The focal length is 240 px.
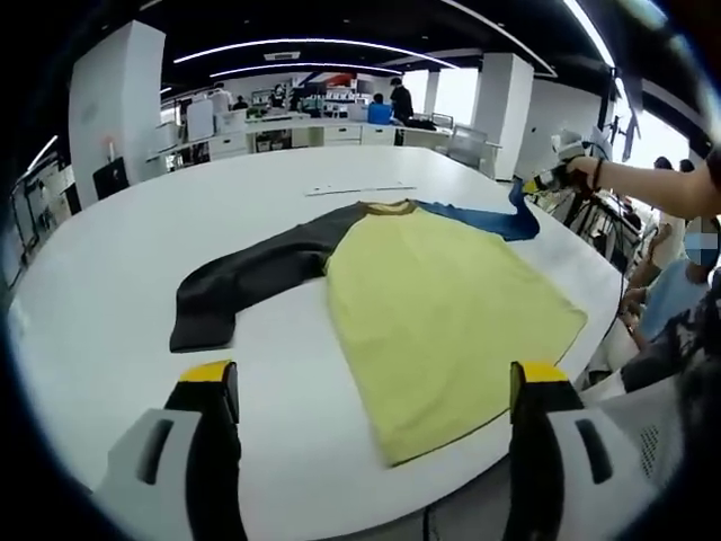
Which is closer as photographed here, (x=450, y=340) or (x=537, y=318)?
(x=450, y=340)

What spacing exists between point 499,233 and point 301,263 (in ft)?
1.303

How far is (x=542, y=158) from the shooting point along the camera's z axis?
3.573 meters

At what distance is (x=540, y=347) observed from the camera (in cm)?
23.2

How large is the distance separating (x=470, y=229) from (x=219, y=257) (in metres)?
0.461

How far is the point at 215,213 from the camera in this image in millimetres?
432

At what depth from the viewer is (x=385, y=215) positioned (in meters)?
0.452

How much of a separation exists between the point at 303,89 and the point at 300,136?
1.911 m

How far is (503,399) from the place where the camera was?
0.183m

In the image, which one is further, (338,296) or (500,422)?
(338,296)

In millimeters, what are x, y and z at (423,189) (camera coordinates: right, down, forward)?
(142, -207, 617)

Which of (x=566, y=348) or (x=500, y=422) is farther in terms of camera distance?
(x=566, y=348)

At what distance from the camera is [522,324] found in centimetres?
26.3

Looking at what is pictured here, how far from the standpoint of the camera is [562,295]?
31.2 cm

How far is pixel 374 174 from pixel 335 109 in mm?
5163

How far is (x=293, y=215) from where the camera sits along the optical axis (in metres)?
0.437

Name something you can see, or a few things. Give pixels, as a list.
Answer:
- round white table (135,259)
- seated person (676,293)

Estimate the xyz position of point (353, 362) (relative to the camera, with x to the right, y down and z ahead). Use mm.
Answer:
(-17, 92, 215)
